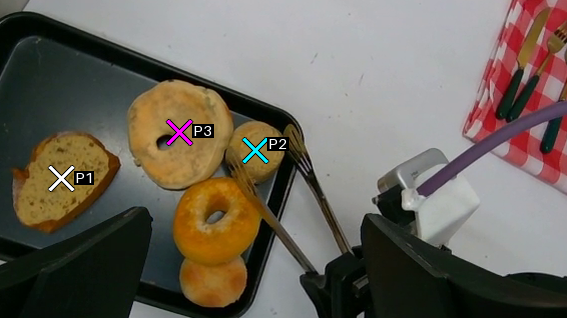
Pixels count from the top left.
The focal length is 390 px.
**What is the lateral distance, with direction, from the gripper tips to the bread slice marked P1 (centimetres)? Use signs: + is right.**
-19.8

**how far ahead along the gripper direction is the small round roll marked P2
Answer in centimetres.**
19.5

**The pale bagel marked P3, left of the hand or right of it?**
left

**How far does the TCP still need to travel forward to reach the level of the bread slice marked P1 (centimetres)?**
15.5

